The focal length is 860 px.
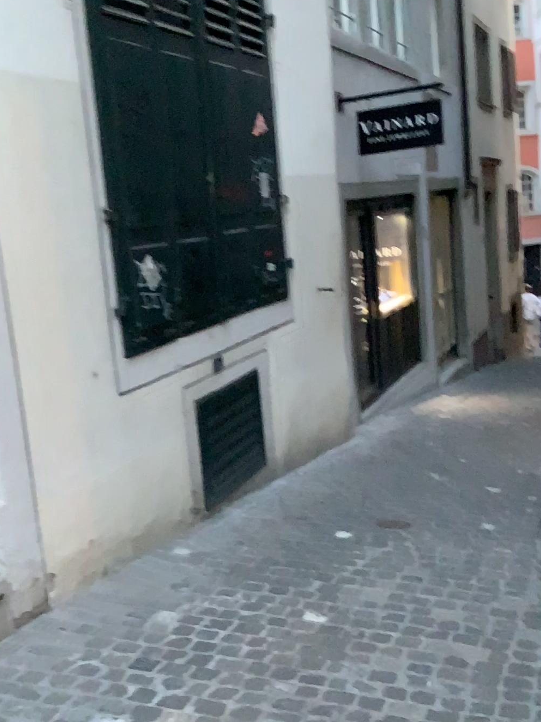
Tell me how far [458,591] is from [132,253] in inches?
82.4

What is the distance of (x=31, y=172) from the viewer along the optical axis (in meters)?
3.35

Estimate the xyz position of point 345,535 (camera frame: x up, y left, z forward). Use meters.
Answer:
(-0.88, -0.38, 4.35)

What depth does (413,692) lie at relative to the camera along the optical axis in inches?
107

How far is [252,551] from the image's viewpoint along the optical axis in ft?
13.5

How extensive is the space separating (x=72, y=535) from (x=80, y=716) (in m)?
1.11

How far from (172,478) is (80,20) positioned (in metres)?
2.23

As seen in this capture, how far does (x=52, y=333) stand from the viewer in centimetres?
347

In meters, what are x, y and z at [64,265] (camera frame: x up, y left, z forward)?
(0.40, 0.86, 3.55)

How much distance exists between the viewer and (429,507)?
15.8 ft

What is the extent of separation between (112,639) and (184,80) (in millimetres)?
2881

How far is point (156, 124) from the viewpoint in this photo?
4258 millimetres

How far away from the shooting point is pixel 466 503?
487 cm

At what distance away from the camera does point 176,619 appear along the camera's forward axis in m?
3.28

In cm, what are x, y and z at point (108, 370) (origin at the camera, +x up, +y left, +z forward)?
(-4, 74, 388)

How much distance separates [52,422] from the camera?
137 inches
